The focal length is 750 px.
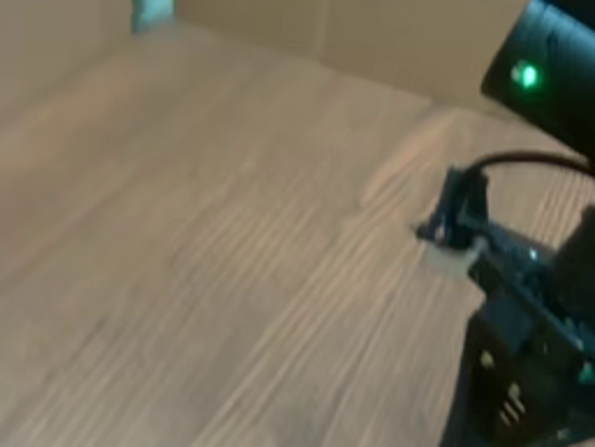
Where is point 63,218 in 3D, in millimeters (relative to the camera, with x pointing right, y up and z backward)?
(-207, 3, -678)

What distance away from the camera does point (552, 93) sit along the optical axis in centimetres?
29.4

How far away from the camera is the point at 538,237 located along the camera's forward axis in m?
0.727

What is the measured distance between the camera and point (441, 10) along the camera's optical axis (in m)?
0.864

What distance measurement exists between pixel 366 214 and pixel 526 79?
1.422 feet

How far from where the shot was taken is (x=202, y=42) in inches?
38.47

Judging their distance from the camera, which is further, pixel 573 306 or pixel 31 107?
pixel 31 107

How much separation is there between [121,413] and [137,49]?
0.554 metres

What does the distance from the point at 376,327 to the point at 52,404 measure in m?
0.254

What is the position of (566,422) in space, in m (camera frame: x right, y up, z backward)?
(0.110, -0.081, -0.298)

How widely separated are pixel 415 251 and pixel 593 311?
0.397 meters

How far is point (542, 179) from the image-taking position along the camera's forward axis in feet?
2.655

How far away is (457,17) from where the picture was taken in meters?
0.859

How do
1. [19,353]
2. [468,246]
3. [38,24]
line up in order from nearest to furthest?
[468,246]
[19,353]
[38,24]

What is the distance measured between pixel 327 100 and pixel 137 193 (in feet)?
0.929

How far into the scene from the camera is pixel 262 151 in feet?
2.616

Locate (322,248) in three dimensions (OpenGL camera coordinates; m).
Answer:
(0.023, -0.024, -0.679)

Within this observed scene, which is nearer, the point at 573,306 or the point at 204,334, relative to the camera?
the point at 573,306

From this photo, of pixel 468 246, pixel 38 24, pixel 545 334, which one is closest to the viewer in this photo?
pixel 545 334

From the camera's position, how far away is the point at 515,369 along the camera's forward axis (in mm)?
311

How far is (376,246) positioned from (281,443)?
23.7 cm

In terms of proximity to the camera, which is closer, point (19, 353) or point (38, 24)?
point (19, 353)

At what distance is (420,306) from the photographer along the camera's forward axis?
0.633 m
